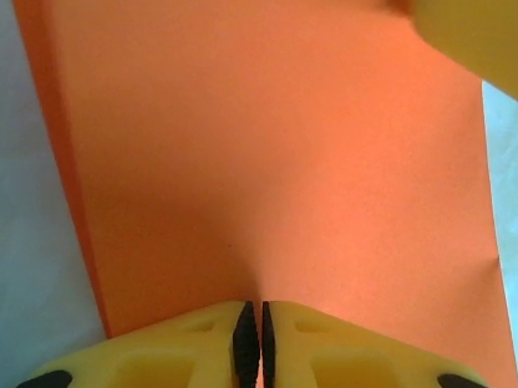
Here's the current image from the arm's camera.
The hand-frame displacement from the fingertips to the orange sheet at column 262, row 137 is 0.1 cm to the right, 3.5 cm up and 1.0 cm forward.
